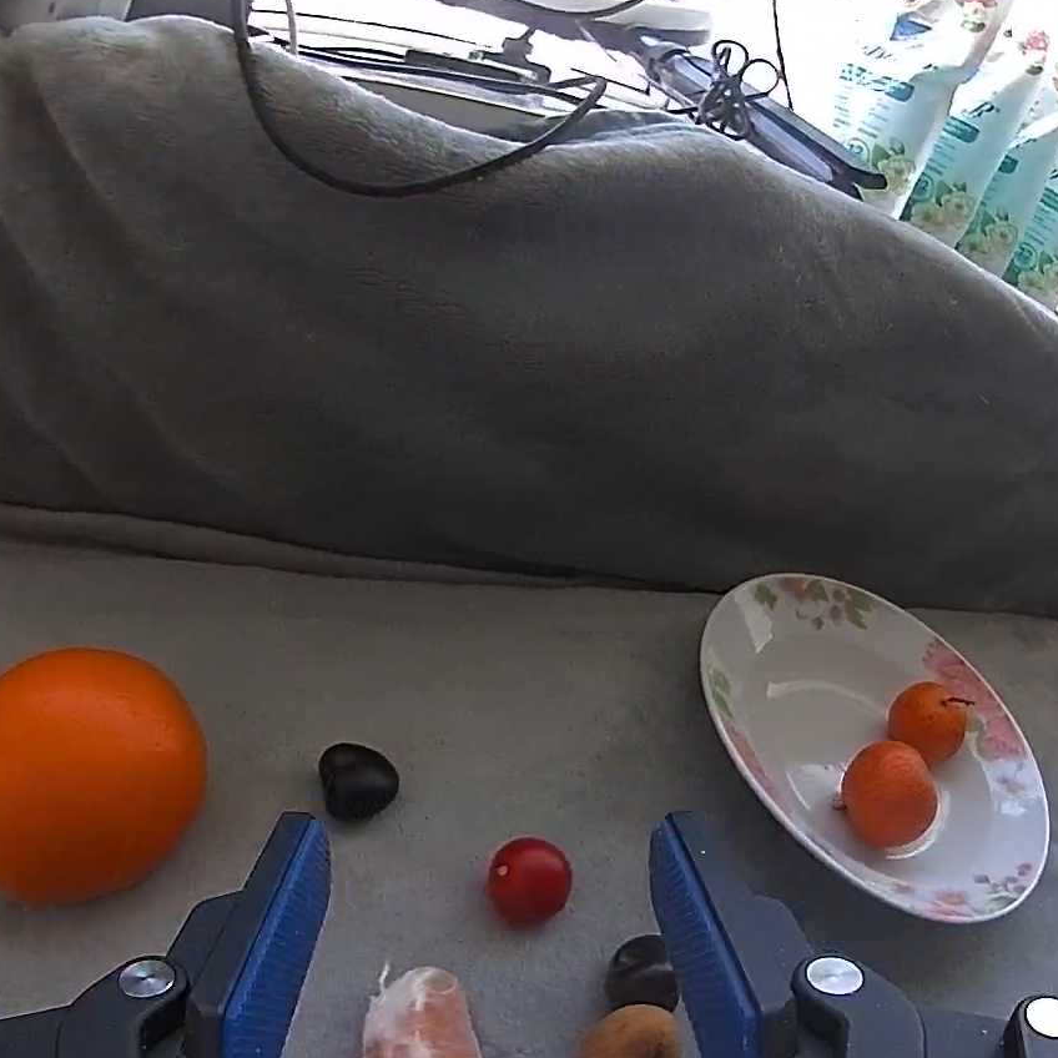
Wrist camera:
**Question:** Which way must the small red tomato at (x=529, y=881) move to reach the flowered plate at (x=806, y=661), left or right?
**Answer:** Right

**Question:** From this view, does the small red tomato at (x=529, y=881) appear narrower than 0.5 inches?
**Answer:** No

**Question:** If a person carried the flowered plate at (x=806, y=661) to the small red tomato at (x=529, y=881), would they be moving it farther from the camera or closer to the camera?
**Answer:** Closer

